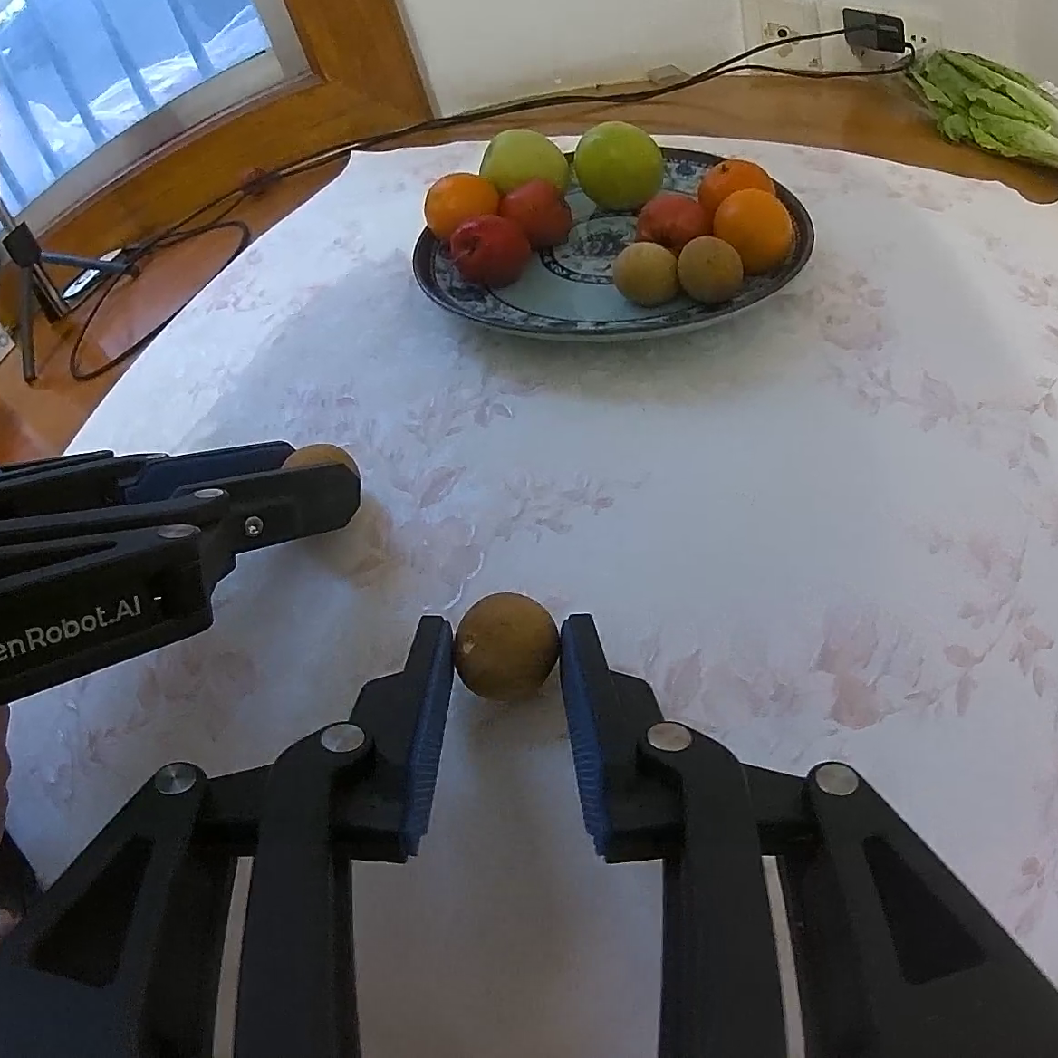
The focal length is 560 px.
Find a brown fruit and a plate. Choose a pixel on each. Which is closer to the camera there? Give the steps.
Brown fruit: pixel (505, 647), depth ≈ 11.5 cm
Plate: pixel (565, 295), depth ≈ 21.3 cm
Compare the depths: 11.5 < 21.3
Answer: brown fruit
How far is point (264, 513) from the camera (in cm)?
12.8
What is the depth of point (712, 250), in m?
0.175
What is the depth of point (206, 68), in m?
0.550
